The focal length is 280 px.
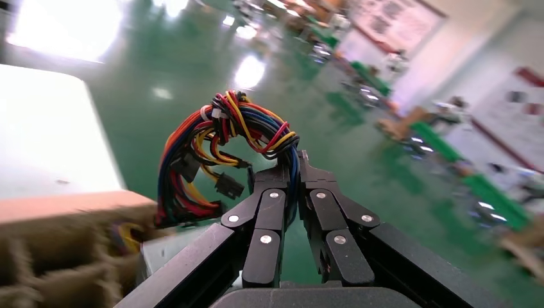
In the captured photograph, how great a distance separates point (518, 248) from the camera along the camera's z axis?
13.486 ft

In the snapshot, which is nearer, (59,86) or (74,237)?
(74,237)

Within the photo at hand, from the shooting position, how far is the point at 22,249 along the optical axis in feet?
1.26

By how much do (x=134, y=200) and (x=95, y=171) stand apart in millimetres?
373

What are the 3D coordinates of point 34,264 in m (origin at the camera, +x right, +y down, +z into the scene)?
(-0.358, 0.161, 0.414)

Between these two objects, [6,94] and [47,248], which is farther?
[6,94]

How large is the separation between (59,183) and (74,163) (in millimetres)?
82

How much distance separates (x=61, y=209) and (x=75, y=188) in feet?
1.20

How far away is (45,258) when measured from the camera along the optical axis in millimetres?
421

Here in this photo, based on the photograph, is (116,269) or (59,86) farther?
(59,86)

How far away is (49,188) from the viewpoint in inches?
27.15

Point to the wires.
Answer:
(224, 137)

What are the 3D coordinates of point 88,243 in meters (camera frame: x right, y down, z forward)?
(-0.302, 0.141, 0.453)

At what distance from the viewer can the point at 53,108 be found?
2.845 ft

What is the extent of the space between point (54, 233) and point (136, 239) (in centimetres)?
12.0

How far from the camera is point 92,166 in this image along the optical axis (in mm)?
804

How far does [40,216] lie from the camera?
15.36 inches

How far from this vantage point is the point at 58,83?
0.95 metres
